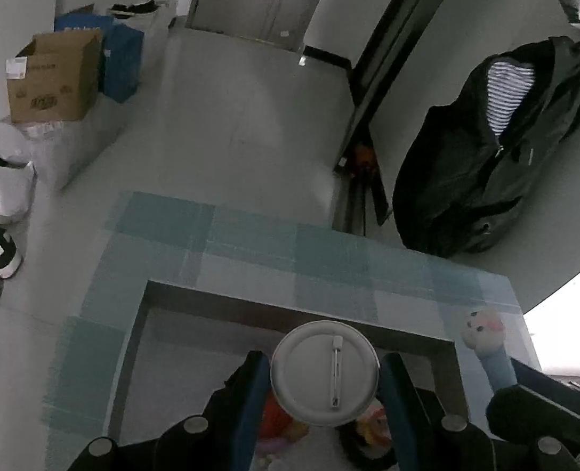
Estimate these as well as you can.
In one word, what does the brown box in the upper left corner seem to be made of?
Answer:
Cardboard
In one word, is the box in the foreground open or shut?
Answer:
Open
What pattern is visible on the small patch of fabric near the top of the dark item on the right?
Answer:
It has dark and light stripes.
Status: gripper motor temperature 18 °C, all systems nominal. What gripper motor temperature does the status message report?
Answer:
18 °C
Checking: how far is the spot seen at (243, 238) from my camera right now?
Answer:
Around 26.5 cm.
